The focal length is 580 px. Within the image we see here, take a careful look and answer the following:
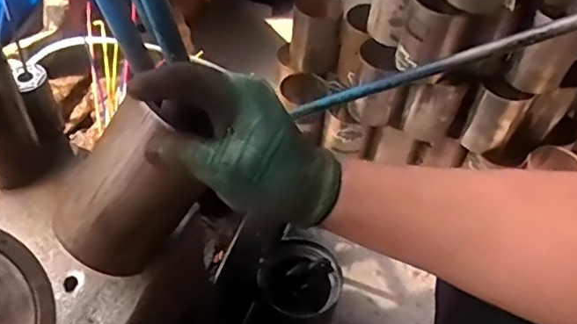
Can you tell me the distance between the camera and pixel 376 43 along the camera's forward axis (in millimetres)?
980

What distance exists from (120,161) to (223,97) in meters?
0.096

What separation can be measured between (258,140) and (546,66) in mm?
630

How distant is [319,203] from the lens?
0.384 meters

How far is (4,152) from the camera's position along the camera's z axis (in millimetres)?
506

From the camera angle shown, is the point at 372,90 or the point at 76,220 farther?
the point at 372,90

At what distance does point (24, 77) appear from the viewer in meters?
0.522

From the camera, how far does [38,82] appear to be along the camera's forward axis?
0.515m

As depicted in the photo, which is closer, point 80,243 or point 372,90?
point 80,243

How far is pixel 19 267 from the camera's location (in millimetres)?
322

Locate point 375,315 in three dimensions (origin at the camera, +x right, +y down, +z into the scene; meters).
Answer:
(0.139, 0.251, 0.956)

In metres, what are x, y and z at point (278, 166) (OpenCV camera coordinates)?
(-0.007, 0.003, 0.375)

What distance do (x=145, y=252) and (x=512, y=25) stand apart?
26.20 inches

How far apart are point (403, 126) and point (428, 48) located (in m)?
0.182

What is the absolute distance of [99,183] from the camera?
410 mm

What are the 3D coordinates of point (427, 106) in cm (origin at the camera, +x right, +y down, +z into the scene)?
(22.4, -9.0, 95.9)

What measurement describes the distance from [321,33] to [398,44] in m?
0.175

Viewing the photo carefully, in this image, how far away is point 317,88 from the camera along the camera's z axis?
112.4 centimetres

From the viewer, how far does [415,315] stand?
948 mm

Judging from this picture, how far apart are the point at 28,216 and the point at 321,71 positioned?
0.717m
